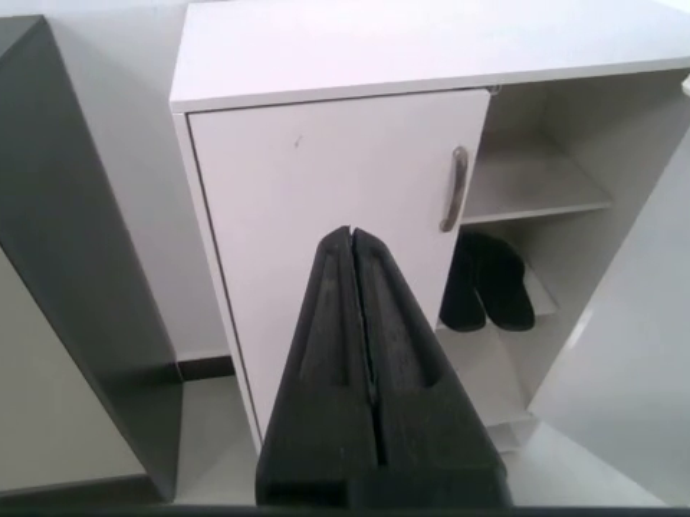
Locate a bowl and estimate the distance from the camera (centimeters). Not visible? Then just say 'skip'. skip
Compute the norm of the vector from the point at x=243, y=374 to the point at x=143, y=148. Roughly is fine. 37 centimetres
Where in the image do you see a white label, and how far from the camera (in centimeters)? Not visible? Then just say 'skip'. skip
Locate the black slippers with one point. Not visible? Then just say 'skip'. x=486, y=280
